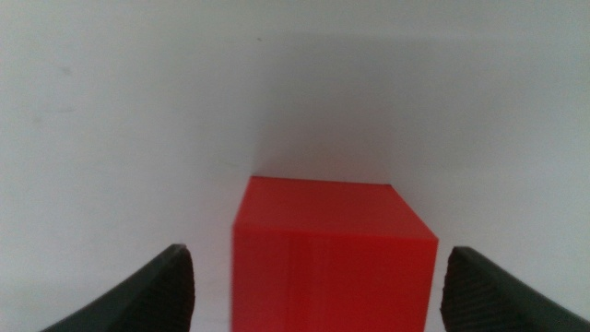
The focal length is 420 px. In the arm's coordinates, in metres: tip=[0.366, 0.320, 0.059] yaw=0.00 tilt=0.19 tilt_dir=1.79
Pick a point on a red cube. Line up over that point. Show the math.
Red cube: pixel (335, 243)
Where the gripper would land: (318, 276)
Error right in the image ≈ 0.004 m
Error up in the image ≈ 0.014 m
Image right, in the arm's axes = (cos(yaw), sin(yaw)) = (cos(0.00), sin(0.00)) = (1.000, 0.000)
Image up, in the arm's axes = (-sin(yaw), cos(yaw)) = (0.000, 1.000)
Move = error right × image right + error up × image up = 0.004 × (1.000, 0.000) + 0.014 × (0.000, 1.000) = (0.004, 0.014) m
Goal = tip + move = (0.366, 0.320) + (0.004, 0.014) = (0.370, 0.334) m
Distance to move = √(0.004² + 0.014²) = 0.015 m
Already lined up (within 0.02 m)? 0.015 < 0.02, so yes
